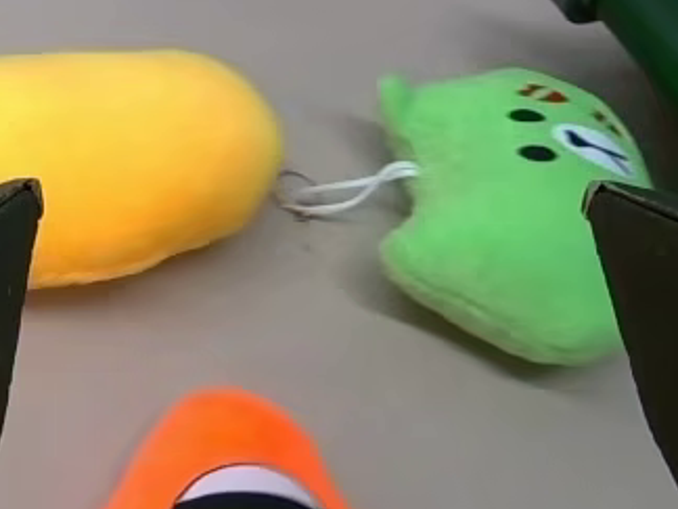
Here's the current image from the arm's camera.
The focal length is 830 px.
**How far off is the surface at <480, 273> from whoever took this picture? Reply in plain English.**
The camera is 23.0 centimetres from the surface at <480, 273>.

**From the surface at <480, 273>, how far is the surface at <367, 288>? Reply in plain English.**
I'd say 3.7 centimetres.

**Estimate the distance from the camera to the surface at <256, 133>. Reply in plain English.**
Depth: 21.9 centimetres.

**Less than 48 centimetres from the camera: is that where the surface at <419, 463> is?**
yep

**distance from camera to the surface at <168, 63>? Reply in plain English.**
The depth is 21.7 centimetres.

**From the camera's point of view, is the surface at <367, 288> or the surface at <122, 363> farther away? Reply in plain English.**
The surface at <367, 288> is further away.

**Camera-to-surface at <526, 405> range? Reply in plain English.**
Its depth is about 25.0 centimetres.

